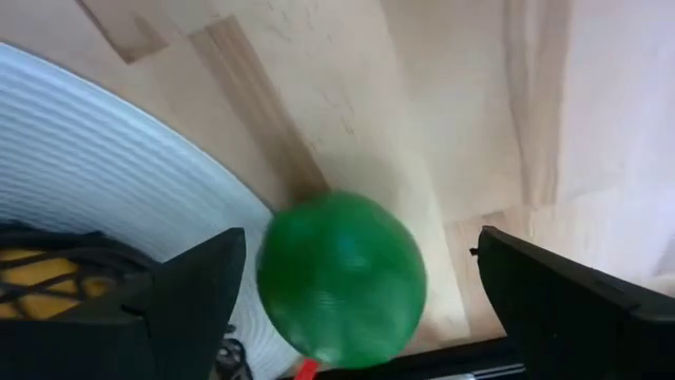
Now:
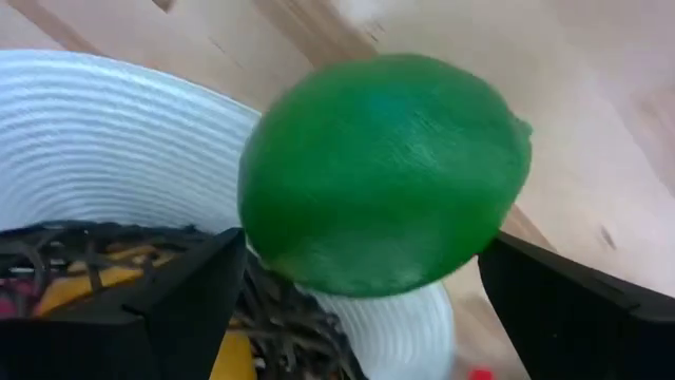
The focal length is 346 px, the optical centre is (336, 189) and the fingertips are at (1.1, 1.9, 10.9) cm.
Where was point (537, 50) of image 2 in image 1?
[412, 179]
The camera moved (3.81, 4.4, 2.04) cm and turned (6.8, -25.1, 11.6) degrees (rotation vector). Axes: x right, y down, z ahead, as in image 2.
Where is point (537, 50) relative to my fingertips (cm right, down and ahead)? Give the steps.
Match in image 1: (412, 179)
Lens distortion: small
Without the rotation = (412, 179) rotated by (-6.8, 25.1, -11.6) degrees = (600, 186)
Parallax in y = 186 - 50 = 136 px
Pixels from centre = 186 - 189 = -3 px
Depth = (focal length * move down - pixels from centre * move ahead) / parallax = (346 * 4.4 - (-3) * 2.04) / 136 = (1522.4 - (-6.12)) / 136 = 1528.52 / 136 = 11.2 cm
Right of the camera = (x - centre x) * depth / focal length = (537 - 336) * 11.2 / 346 = 6.5 cm
Down from the camera = (y - centre y) * depth / focal length = (50 - 189) * 11.2 / 346 = -4.5 cm
From the fingertips = (right, down, depth) - fingertips = (6.5, -4.5, 11.2) - (1.1, 1.9, 10.9) = (5.4, -6.4, 0.3) cm
Would the fingertips close on that exact spot? no
